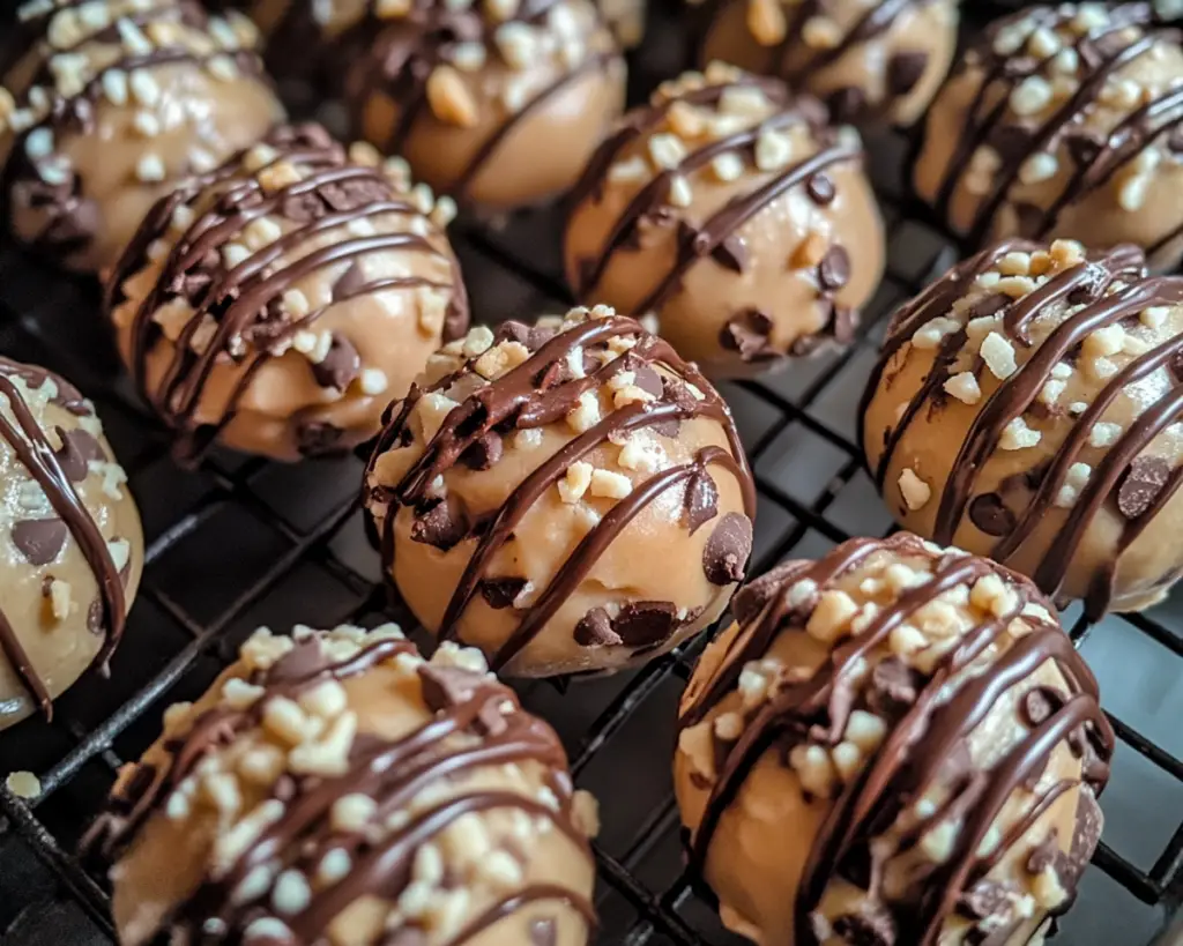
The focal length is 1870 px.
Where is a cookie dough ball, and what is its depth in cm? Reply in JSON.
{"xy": [560, 494], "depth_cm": 16.8}
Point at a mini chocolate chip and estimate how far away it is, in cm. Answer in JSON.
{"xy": [728, 550], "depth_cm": 17.5}
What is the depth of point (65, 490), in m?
0.175
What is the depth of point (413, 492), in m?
0.172
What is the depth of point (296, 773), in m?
0.150
